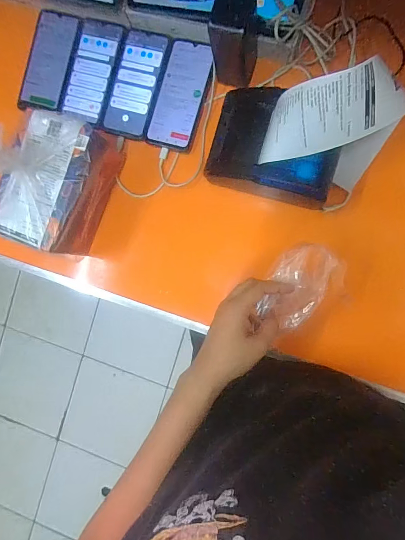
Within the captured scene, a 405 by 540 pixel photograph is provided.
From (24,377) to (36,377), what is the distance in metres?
0.05

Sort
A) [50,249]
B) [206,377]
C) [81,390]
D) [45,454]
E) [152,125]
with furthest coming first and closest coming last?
[45,454] > [81,390] > [152,125] > [50,249] > [206,377]

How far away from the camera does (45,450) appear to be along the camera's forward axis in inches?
64.43

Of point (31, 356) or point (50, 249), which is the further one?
point (31, 356)

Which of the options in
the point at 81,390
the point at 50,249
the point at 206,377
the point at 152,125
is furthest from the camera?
the point at 81,390

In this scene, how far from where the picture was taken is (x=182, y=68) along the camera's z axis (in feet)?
1.64

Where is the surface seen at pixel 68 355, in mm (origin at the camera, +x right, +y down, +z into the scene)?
(-646, 411, 1622)

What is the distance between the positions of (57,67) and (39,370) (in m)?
1.42

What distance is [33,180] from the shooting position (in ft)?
1.41

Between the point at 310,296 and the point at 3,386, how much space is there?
1563mm

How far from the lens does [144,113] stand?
516 millimetres

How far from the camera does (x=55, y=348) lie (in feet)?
5.20

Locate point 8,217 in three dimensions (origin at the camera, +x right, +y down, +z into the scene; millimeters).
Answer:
(-259, -70, 447)

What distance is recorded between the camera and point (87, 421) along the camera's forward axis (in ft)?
4.94

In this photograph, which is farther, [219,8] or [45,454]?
[45,454]

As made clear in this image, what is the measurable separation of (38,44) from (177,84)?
0.761 ft

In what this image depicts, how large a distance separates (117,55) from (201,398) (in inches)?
20.04

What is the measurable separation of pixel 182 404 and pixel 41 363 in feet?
4.72

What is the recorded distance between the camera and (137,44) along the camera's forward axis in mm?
508

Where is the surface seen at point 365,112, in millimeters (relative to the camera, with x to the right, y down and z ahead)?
(181, -175, 374)

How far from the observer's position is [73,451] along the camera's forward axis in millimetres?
1491

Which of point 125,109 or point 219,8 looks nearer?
point 219,8

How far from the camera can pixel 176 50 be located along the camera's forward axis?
0.50 meters
